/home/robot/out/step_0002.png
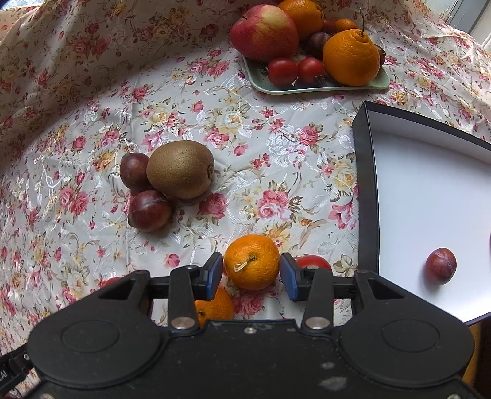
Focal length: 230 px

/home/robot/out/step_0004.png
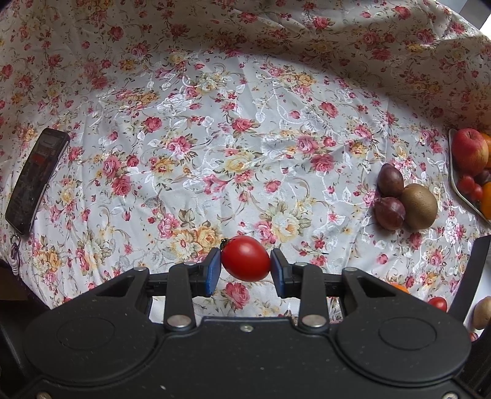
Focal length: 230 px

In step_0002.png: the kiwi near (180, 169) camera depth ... 0.165 m
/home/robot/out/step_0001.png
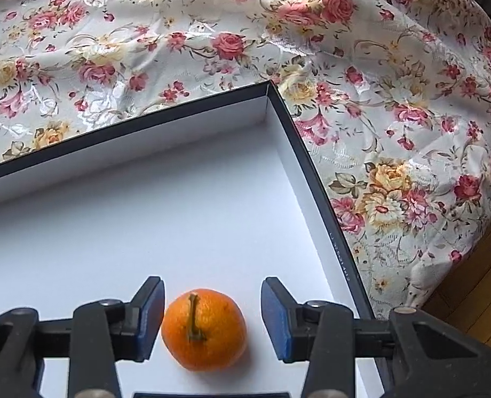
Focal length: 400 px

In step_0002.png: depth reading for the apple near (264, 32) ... 0.183 m
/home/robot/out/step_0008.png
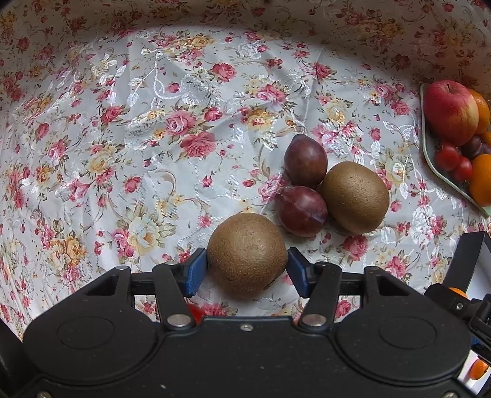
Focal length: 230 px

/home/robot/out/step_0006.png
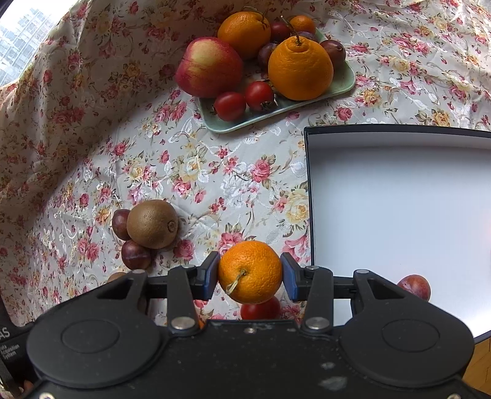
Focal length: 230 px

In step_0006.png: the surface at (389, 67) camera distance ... 0.207 m
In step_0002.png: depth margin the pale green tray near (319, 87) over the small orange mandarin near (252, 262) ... 0.068 m
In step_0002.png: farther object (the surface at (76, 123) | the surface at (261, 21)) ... The surface at (76, 123)
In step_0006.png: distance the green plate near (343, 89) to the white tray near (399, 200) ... 0.131 m
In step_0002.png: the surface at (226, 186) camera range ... 0.200 m
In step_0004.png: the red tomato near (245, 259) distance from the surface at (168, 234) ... 0.119 m
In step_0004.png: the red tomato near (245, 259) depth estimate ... 0.132 m
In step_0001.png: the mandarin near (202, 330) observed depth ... 0.176 m
